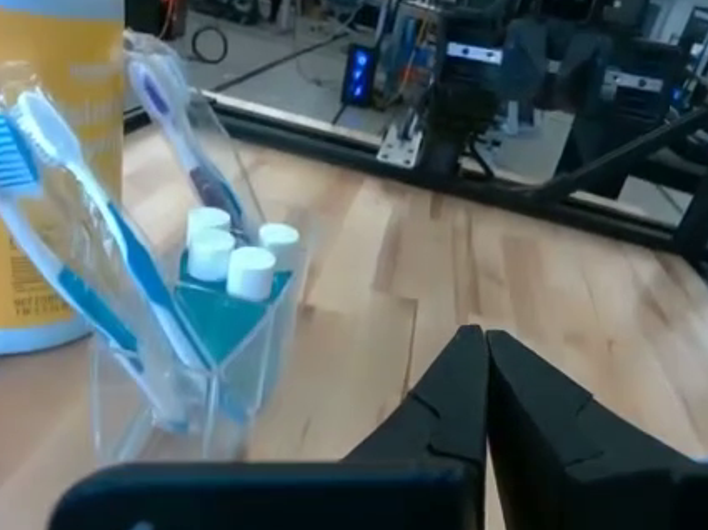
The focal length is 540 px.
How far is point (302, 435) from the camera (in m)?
0.32
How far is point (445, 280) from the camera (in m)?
0.53
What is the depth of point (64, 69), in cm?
25.4
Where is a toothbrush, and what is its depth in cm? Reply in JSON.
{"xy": [160, 87], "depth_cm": 29.2}
